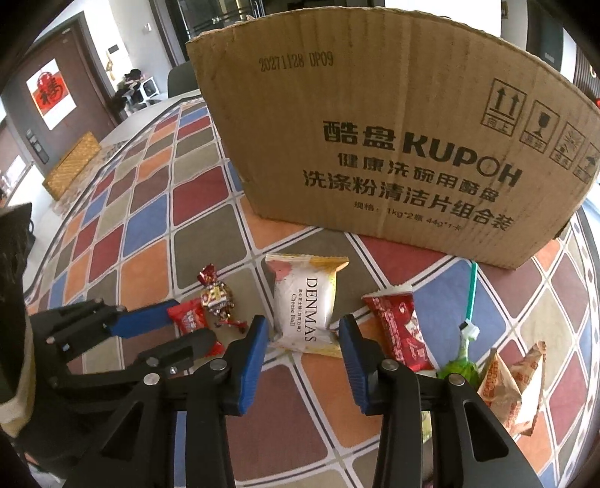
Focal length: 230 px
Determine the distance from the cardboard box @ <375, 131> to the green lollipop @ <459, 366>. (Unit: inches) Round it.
Best guess: 5 inches.

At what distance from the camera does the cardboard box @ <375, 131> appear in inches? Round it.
Maybe 4 inches.

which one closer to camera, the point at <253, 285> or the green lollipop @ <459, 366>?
The green lollipop @ <459, 366> is nearer.

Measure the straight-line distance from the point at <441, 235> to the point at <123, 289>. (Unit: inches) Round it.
They're about 11 inches apart.

